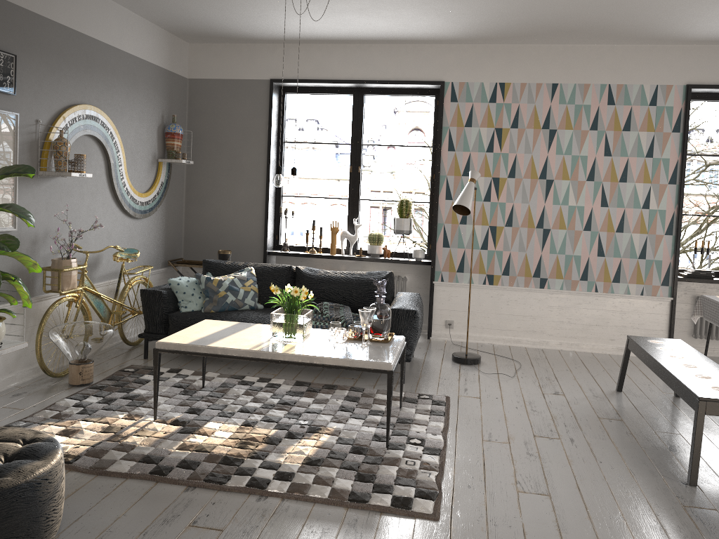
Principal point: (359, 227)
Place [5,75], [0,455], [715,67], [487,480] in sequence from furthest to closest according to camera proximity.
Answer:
1. [715,67]
2. [5,75]
3. [487,480]
4. [0,455]

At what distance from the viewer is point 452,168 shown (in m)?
6.30

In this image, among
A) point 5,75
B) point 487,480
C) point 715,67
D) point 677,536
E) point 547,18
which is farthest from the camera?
point 715,67

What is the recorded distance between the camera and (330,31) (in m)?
5.98

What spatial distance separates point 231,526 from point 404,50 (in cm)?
490

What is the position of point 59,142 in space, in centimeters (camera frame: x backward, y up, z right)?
(-452, 61, -218)

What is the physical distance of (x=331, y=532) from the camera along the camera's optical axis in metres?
2.65

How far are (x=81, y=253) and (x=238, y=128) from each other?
7.48 feet

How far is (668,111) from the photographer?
5921 mm

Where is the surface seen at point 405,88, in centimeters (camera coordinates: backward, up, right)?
(-651, 146, 48)

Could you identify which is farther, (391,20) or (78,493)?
(391,20)

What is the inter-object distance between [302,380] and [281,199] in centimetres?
259

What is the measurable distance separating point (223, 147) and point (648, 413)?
4737mm

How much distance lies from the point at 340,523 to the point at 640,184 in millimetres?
4621

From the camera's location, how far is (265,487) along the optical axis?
298cm

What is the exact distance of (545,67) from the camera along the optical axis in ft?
20.0

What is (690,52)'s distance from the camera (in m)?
5.87

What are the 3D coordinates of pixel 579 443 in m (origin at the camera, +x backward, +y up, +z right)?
(-3.76, -1.31, 1.33)

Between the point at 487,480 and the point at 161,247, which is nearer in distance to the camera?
the point at 487,480

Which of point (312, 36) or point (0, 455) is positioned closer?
point (0, 455)

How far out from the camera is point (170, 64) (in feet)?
20.8

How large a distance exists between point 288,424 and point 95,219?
2.31 m

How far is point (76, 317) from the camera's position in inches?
183
